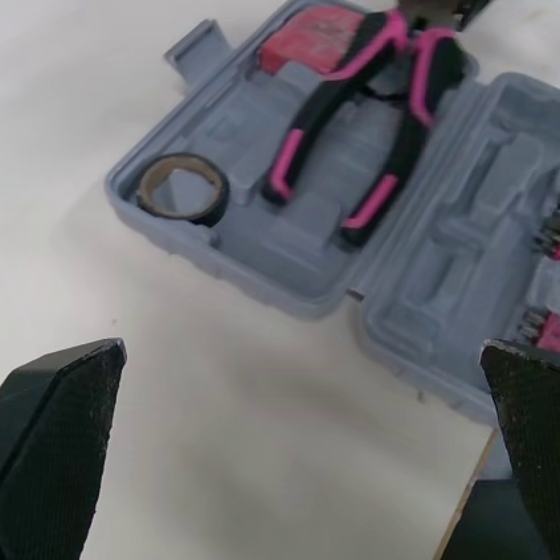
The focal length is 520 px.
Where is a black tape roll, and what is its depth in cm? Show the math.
Location: (156, 172)
Opposite edges: (139, 179), (228, 195)
Apparent span = √((228 - 139)² + (195 - 179)²) = 90 px
Real span ≈ 4.2 cm
Distance from the camera = focal length × real span / apparent span = 520 × 4.2 / 90 = 24.3 cm
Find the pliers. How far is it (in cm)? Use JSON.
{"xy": [380, 40], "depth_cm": 23.2}
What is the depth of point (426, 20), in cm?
23.4
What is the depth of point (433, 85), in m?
0.219
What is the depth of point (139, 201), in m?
0.240
